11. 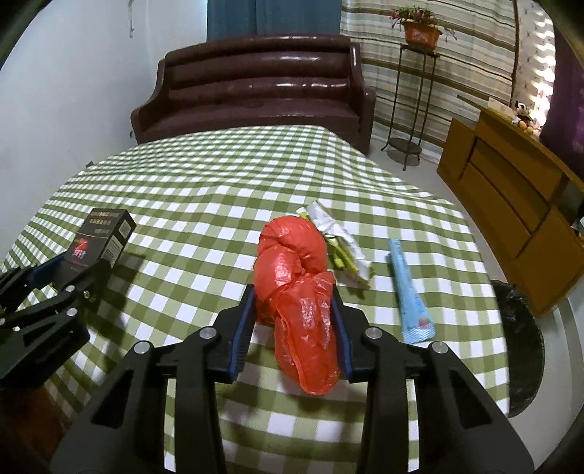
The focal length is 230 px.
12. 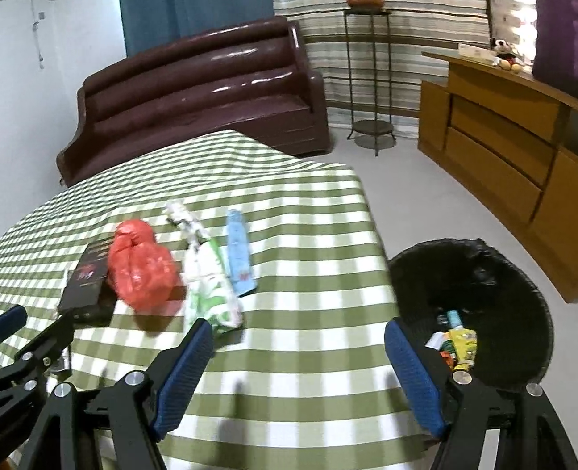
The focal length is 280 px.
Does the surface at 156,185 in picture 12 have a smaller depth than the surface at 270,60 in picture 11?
yes

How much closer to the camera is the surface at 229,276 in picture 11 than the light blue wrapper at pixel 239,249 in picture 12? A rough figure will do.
31 millimetres

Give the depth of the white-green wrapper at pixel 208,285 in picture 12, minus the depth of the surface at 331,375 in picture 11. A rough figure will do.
84 millimetres

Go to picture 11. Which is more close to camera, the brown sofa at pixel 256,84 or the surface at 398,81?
the surface at 398,81

